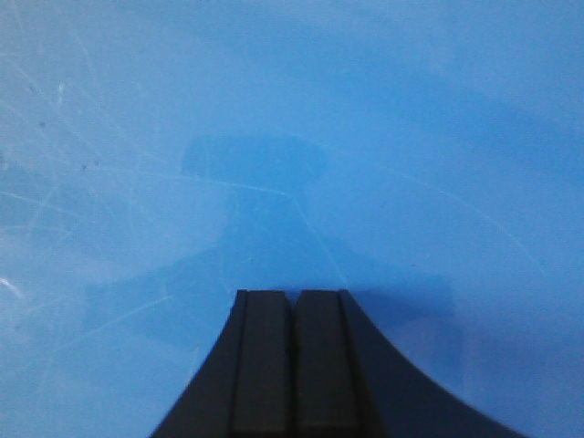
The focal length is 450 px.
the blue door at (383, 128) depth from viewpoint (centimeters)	12
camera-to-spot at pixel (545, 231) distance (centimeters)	13
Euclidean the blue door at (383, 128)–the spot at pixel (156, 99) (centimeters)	6
